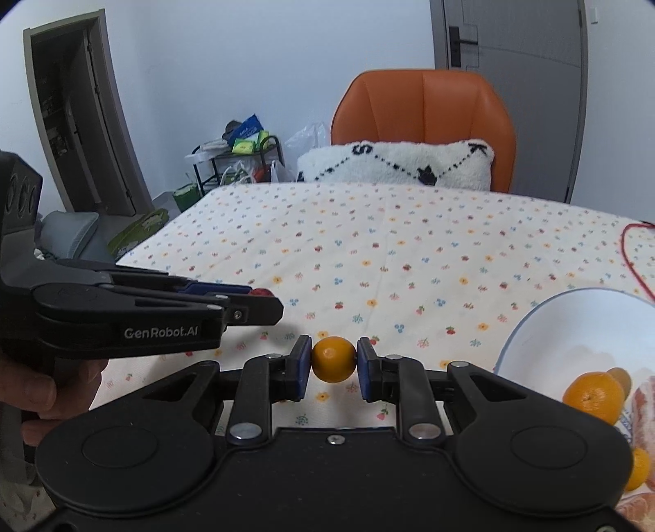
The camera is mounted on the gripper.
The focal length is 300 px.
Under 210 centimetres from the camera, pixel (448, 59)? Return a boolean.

true

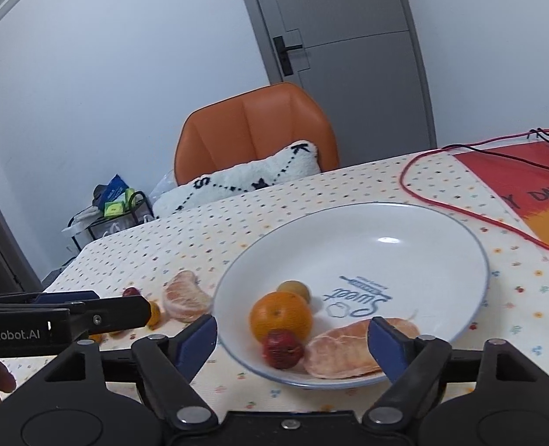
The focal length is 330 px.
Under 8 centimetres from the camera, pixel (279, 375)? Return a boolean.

false

